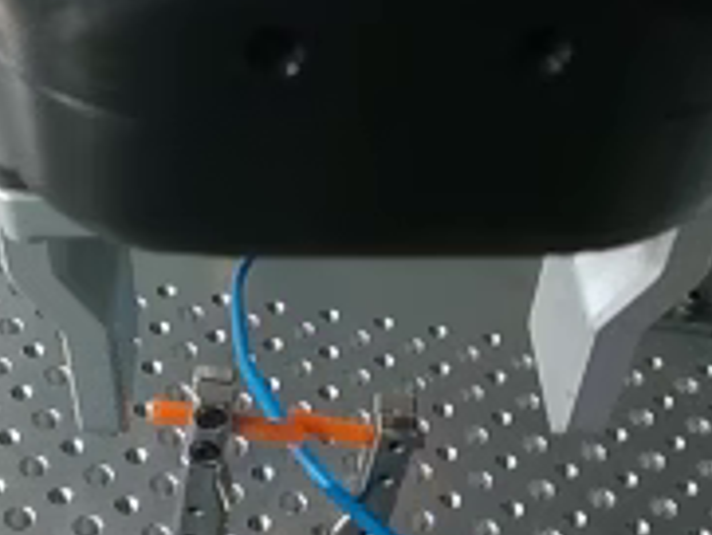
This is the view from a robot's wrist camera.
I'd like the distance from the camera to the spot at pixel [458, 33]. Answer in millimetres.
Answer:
about 80 millimetres
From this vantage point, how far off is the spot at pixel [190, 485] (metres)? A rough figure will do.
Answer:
about 0.17 metres
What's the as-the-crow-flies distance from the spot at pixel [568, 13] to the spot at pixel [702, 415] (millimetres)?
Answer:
about 372 millimetres
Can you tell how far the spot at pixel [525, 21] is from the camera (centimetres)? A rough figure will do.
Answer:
about 8 centimetres
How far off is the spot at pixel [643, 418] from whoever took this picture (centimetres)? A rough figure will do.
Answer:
about 43 centimetres
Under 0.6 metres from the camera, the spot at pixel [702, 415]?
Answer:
yes
